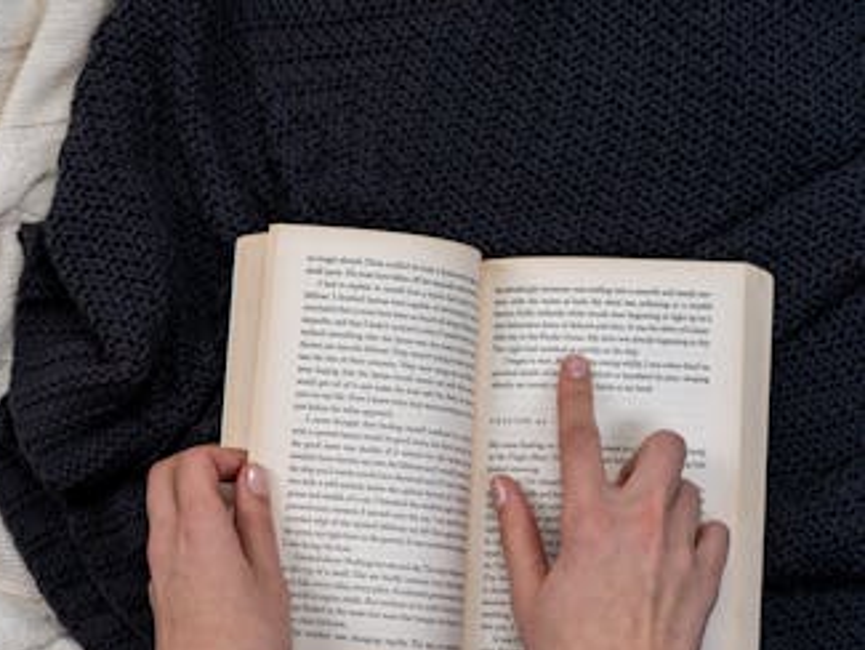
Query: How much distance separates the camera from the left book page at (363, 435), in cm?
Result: The z-distance from the camera to the left book page at (363, 435) is 96.9 cm.
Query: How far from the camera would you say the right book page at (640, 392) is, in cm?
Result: In this image, the depth of the right book page at (640, 392) is roughly 97.7 cm.
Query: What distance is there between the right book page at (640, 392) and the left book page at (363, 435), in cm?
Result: The direct distance between the right book page at (640, 392) and the left book page at (363, 435) works out to 12.8 cm.
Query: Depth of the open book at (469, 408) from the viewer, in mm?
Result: From where the picture was taken, the open book at (469, 408) is about 986 mm away.
